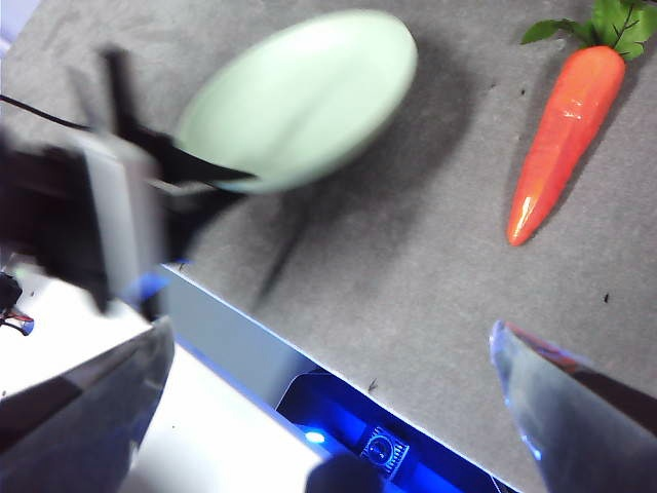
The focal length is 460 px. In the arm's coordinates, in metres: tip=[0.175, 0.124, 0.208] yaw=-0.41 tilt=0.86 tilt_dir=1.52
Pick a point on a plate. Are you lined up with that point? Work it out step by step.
Plate: at (299, 99)
Spot straight below the gripper: (446, 401)
Error right in the image ≈ -0.101 m
Error up in the image ≈ 0.250 m
Image right, in the arm's axes = (cos(yaw), sin(yaw)) = (cos(-0.41), sin(-0.41)) = (0.917, -0.399)
Image up, in the arm's axes = (-sin(yaw), cos(yaw)) = (0.399, 0.917)
Move = error right × image right + error up × image up = -0.101 × (0.917, -0.399) + 0.250 × (0.399, 0.917) = (0.007, 0.270) m
Target = tip + move = (0.175, 0.124) + (0.007, 0.270) = (0.182, 0.394) m
Distance to move = √(0.007² + 0.270²) = 0.270 m
Lined up (within 0.02 m)? 0.270 ≥ 0.02, so no
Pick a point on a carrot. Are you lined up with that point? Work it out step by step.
Carrot: at (559, 143)
Spot straight below the gripper: (446, 401)
Error right in the image ≈ 0.091 m
Error up in the image ≈ 0.154 m
Image right, in the arm's axes = (cos(yaw), sin(yaw)) = (cos(-0.41), sin(-0.41)) = (0.917, -0.399)
Image up, in the arm's axes = (-sin(yaw), cos(yaw)) = (0.399, 0.917)
Move = error right × image right + error up × image up = 0.091 × (0.917, -0.399) + 0.154 × (0.399, 0.917) = (0.145, 0.105) m
Target = tip + move = (0.175, 0.124) + (0.145, 0.105) = (0.320, 0.229) m
Distance to move = √(0.145² + 0.105²) = 0.179 m
Lined up (within 0.02 m)? 0.179 ≥ 0.02, so no
